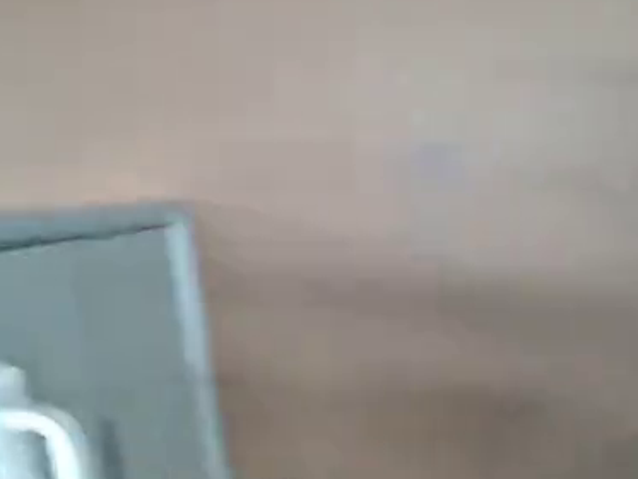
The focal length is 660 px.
Tell me the distance between the surface at (146,180) and the surface at (570,382). Answer in a sentence.
The actual distance between the surface at (146,180) and the surface at (570,382) is close to 361 millimeters.
Estimate the camera's range to the surface at (146,180). Use a full sentence.
The camera's distance to the surface at (146,180) comes out to 534 millimeters.
camera to the surface at (125,177) distance pls
Answer in a sentence.
The image puts the surface at (125,177) at a depth of 537 millimeters.
